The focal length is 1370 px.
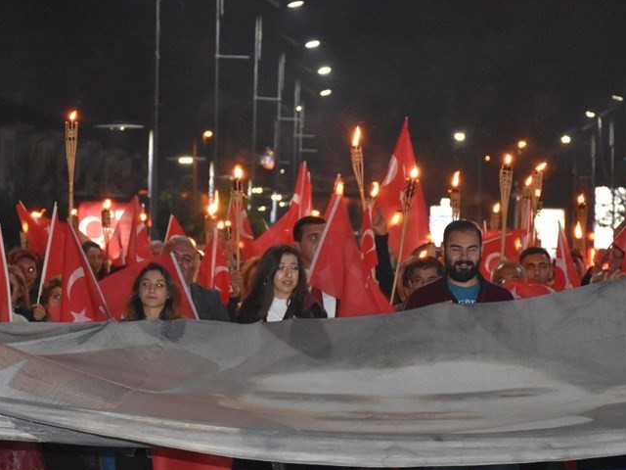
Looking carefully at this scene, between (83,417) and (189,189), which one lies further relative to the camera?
(189,189)

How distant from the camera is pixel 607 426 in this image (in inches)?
212

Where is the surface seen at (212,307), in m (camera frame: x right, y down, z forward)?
(-0.66, 0.48, 9.10)

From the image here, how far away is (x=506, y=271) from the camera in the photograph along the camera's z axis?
10461mm

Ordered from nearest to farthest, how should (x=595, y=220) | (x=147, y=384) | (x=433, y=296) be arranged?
(x=147, y=384)
(x=433, y=296)
(x=595, y=220)

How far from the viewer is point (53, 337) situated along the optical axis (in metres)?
6.88

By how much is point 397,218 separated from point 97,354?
745cm

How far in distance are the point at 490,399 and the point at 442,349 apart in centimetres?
54

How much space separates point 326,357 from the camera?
657 centimetres

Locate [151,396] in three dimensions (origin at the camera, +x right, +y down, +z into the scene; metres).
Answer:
(-0.71, 0.71, 6.04)

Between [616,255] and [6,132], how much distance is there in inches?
1509

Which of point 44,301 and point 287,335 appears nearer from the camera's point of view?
point 287,335

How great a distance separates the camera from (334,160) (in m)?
73.3

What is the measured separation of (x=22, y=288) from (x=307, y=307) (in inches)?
111

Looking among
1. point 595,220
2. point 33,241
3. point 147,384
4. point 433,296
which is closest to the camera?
point 147,384

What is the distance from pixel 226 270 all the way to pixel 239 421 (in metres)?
8.55

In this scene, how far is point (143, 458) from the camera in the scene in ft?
26.0

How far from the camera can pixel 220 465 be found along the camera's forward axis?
274 inches

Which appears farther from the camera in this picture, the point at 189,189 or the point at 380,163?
the point at 380,163

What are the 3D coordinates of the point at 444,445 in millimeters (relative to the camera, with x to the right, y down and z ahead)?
(504, 804, 5262)

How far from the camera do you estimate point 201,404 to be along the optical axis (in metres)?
5.85

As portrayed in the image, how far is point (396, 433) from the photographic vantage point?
539 cm

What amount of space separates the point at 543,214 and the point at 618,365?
51.3 meters
